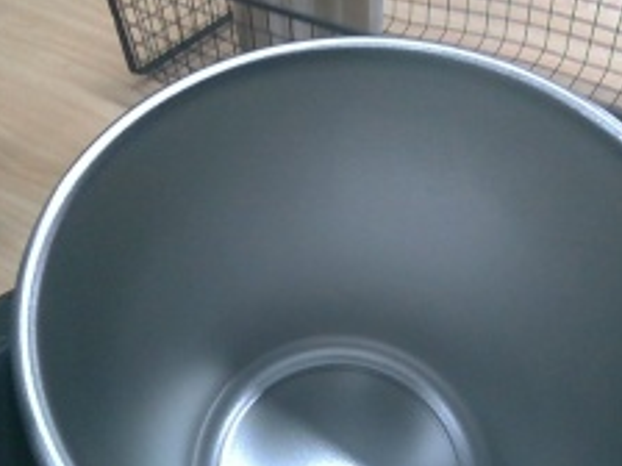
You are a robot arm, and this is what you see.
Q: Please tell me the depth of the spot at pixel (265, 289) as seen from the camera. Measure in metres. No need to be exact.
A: I'd say 0.11 metres.
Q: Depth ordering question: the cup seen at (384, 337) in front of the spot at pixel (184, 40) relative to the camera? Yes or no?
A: yes
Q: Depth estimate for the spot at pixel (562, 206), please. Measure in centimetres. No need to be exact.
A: It's roughly 9 centimetres from the lens.
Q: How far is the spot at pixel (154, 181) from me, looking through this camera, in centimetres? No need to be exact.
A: I'd say 9 centimetres.
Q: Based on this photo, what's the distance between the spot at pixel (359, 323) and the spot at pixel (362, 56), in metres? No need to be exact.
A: Looks like 0.05 metres.
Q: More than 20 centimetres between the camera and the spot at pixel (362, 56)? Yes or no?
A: no
